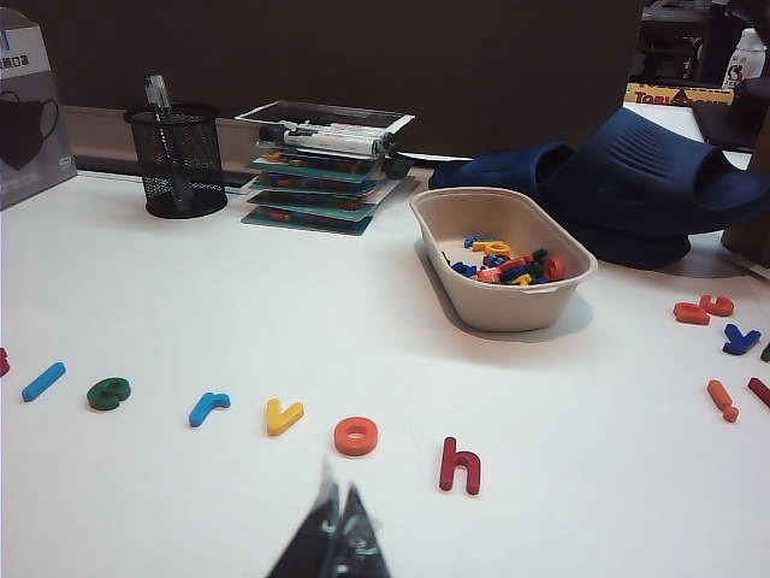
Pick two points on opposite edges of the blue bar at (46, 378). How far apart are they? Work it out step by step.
Actual size ≈ 3.1 cm
Edge pixels: (23, 398), (64, 364)
Size in pixels = √((64 − 23)² + (398 − 364)²) = 53 px
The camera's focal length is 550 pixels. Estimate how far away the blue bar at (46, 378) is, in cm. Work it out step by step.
Distance = focal length × actual size / size in pixels = 550 × 3.1 / 53 = 32.2 cm
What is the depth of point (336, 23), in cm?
64.4
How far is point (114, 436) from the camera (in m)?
0.305
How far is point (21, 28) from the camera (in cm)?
56.4
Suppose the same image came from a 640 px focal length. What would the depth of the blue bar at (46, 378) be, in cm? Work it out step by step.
Distance = focal length × actual size / size in pixels = 640 × 3.1 / 53 = 37.4 cm
